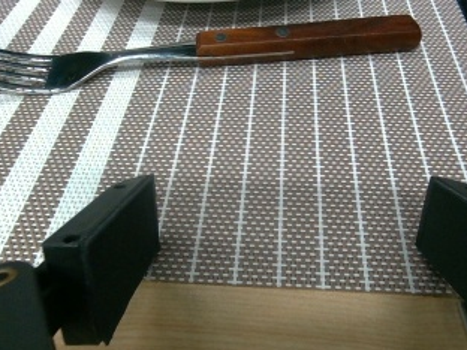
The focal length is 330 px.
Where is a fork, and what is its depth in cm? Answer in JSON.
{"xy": [27, 74], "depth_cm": 14.0}
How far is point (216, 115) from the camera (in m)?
0.128
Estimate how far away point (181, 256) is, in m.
0.099
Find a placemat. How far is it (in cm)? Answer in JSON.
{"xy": [292, 150], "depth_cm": 11.9}
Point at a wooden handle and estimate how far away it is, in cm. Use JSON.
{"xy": [385, 33], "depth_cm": 14.0}
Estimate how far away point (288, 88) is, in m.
0.136
